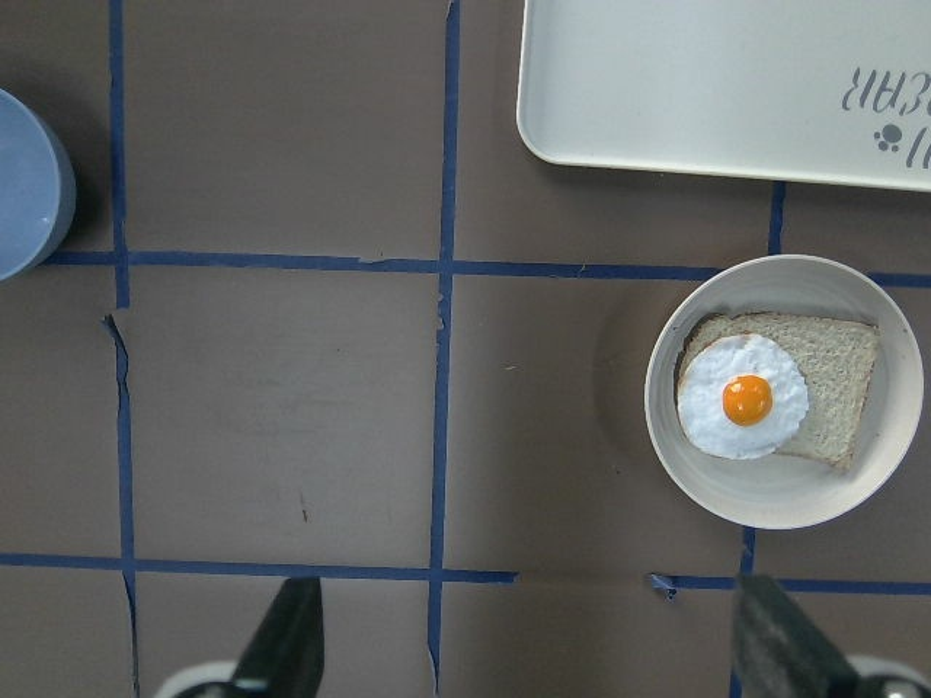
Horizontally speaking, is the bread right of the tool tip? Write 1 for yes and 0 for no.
1

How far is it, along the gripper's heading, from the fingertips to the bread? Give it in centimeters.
Approx. 32.7cm.

